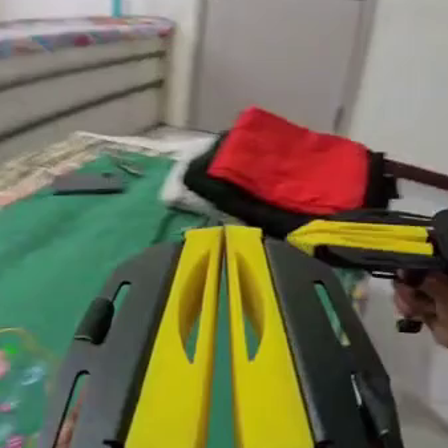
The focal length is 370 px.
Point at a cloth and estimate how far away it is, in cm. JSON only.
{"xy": [287, 166], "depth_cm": 72.7}
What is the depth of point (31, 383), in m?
0.385
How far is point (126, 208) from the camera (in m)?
0.754
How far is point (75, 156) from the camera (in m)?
0.951
